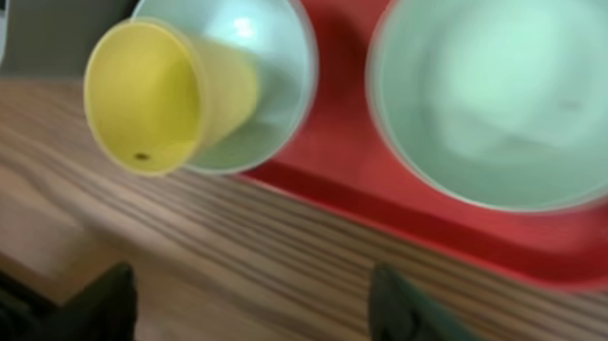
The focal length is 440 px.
> Would the red tray @ (x=587, y=250) be left of centre in a horizontally flipped copy of this image?
yes
> To centre the red tray @ (x=587, y=250), which direction would be counterproductive to pan, right or left?
left
